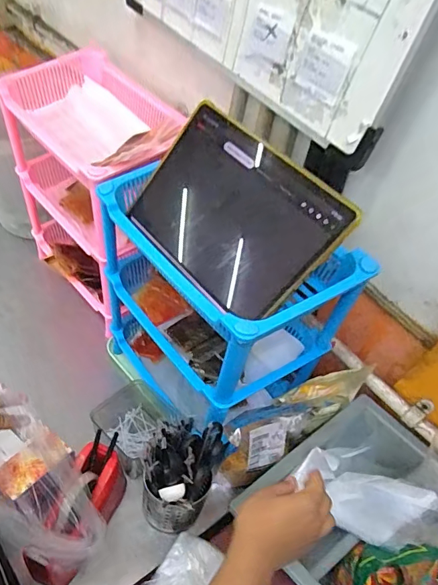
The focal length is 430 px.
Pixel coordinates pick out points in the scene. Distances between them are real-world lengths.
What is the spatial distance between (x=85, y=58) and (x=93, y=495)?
2.295ft

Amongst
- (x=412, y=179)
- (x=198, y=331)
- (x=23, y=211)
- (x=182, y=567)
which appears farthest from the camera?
(x=23, y=211)

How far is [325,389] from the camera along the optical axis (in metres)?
0.648

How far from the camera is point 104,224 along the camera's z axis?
0.641 meters

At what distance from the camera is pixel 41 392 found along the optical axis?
80.8 cm

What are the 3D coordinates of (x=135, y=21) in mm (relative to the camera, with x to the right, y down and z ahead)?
(-147, -395, 810)

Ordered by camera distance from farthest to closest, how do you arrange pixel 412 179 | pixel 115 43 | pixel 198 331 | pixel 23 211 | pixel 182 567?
pixel 23 211 → pixel 115 43 → pixel 198 331 → pixel 412 179 → pixel 182 567

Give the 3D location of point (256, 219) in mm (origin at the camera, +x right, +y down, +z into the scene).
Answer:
(33, -67, 541)

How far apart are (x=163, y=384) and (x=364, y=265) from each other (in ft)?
1.296

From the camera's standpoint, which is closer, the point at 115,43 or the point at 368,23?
the point at 368,23

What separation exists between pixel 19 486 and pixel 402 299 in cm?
58.1

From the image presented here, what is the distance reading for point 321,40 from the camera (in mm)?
586

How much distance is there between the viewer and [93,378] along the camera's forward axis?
84.6cm

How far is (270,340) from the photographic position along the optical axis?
68.6cm

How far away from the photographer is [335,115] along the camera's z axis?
0.590m

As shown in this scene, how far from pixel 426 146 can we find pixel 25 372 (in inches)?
28.21

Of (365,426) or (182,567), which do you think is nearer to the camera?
(182,567)

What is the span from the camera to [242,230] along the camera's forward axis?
54.6cm

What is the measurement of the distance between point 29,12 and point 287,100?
0.741 metres

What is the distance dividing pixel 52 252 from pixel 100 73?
31.1 cm

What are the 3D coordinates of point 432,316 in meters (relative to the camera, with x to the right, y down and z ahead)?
(0.269, 0.049, 0.648)

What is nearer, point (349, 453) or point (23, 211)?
point (349, 453)

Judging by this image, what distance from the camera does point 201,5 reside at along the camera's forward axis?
700 mm
